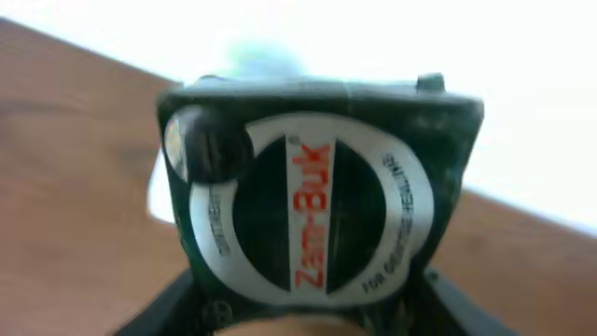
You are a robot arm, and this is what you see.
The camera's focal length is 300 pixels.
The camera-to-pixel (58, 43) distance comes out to 0.30 metres.
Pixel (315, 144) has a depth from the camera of 0.06 metres.
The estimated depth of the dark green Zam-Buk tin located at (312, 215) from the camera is 0.07 metres.
